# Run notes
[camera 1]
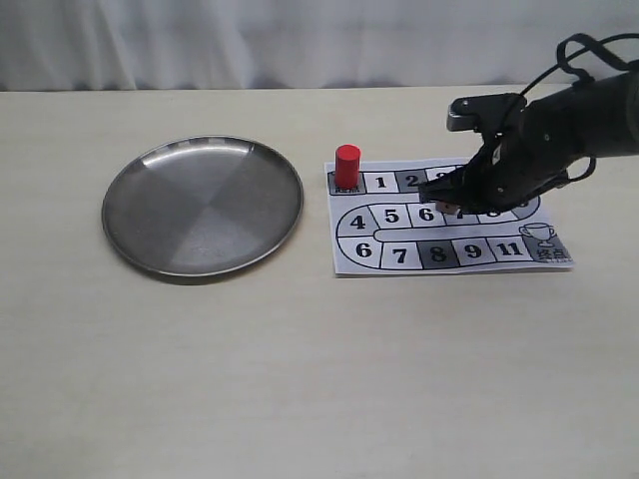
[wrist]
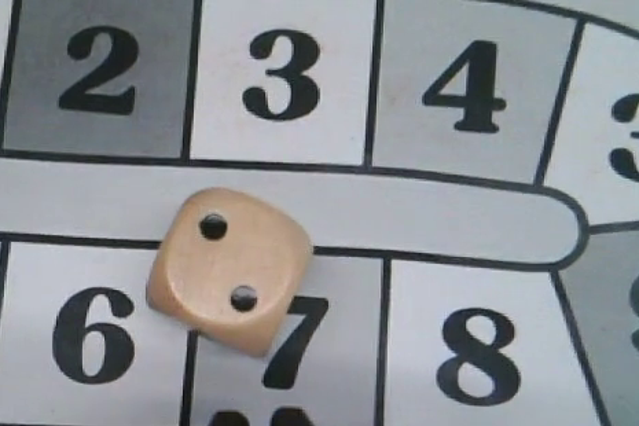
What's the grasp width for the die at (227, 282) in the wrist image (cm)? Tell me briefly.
Approximately 2.9 centimetres.
